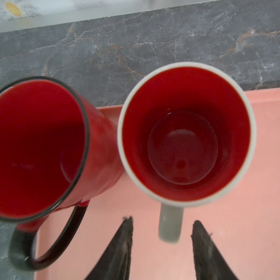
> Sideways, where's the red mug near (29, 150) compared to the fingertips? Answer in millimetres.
116 millimetres to the left
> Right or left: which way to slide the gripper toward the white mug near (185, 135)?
right
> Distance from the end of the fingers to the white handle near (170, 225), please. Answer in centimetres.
1.0 centimetres
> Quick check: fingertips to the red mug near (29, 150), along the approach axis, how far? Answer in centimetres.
6.0 centimetres
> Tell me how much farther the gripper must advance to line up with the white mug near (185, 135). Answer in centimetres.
9.6 centimetres
